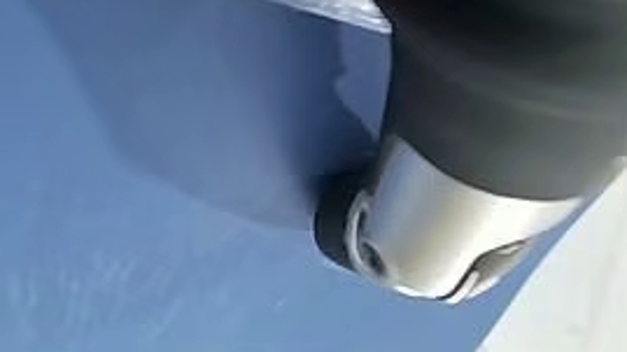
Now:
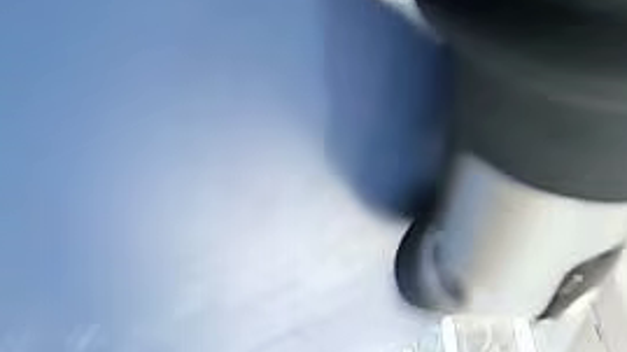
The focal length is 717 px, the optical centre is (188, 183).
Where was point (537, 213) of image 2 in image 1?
on the gripper
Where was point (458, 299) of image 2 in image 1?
on the gripper
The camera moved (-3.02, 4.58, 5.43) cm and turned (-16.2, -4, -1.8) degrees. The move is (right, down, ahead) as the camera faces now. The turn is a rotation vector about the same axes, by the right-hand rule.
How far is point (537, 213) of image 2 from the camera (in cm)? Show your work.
Match in image 1: it moves with the camera, so can't triangulate
Estimated depth ≈ 8.2 cm
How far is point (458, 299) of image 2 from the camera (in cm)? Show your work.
Match in image 1: it moves with the camera, so can't triangulate
Estimated depth ≈ 9.9 cm
